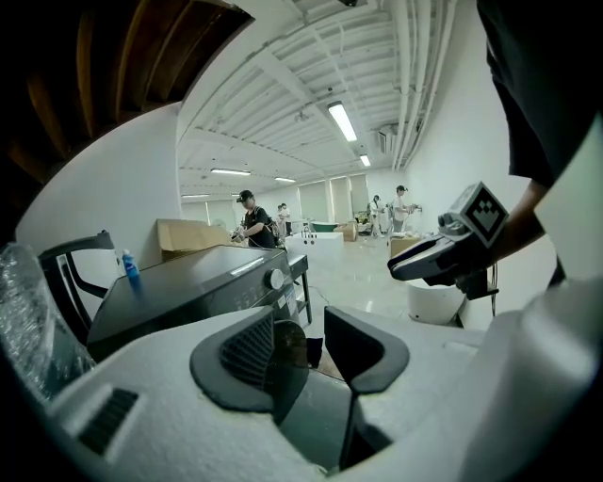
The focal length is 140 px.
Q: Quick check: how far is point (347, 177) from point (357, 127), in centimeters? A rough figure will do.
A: 238 centimeters
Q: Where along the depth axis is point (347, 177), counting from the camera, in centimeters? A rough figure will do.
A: 474 centimeters
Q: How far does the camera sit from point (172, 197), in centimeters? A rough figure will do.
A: 119 centimeters
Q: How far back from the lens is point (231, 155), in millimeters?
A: 3057 millimeters
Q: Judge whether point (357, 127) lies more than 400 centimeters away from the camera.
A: No
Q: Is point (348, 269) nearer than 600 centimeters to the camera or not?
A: Yes
